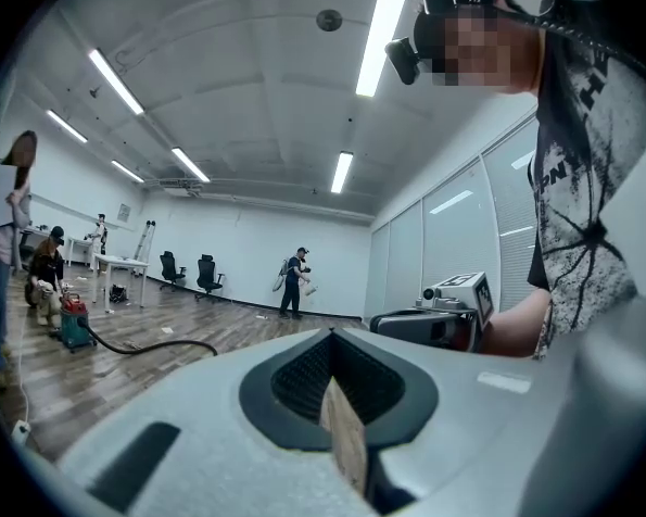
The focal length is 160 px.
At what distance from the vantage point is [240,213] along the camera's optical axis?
14.076 ft

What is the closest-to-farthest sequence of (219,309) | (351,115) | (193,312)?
(351,115)
(193,312)
(219,309)

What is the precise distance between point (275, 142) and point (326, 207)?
190.4cm

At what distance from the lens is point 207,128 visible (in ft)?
8.091

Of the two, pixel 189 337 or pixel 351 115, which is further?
pixel 351 115

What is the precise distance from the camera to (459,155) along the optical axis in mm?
1322

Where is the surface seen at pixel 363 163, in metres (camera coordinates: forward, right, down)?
(3.280, 0.887, -2.114)

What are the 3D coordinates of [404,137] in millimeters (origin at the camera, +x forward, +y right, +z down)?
(2331, 1446, -2157)

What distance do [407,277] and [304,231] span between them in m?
2.861

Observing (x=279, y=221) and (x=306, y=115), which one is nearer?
(x=306, y=115)

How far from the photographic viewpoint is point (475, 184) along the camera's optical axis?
1182 mm

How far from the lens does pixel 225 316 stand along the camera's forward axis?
112.34 inches

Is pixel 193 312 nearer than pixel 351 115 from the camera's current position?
No

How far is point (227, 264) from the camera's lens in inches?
162.17

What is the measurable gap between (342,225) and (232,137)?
134.90 inches

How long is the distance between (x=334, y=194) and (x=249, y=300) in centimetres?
363.5

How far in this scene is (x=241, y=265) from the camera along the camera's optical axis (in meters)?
4.146

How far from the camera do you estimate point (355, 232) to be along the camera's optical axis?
4420mm

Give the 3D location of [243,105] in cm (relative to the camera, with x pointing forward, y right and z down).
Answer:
(207.6, -141.7, -265.3)

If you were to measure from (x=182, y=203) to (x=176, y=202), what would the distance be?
0.311m

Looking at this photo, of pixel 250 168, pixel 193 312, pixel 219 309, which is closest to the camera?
pixel 193 312

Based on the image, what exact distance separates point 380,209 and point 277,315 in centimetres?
351.4

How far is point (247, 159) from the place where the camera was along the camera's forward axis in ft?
11.615
